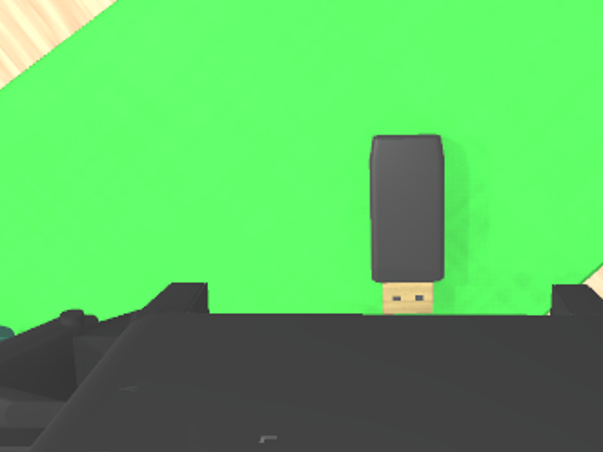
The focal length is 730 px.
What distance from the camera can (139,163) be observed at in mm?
201

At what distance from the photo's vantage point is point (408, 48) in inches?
7.29

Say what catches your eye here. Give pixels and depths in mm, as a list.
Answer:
- plug (407, 219): 191 mm

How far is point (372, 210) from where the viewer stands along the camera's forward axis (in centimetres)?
19.2

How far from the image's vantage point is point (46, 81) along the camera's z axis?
19.7 centimetres

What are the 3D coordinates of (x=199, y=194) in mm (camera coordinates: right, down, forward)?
(-27, -9, 202)

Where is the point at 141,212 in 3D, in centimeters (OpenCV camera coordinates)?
(-4.3, -0.4, 20.5)

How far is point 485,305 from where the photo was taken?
8.04 inches

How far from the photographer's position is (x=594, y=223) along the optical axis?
19.4 cm

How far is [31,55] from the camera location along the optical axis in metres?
0.195

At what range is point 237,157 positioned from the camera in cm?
19.8
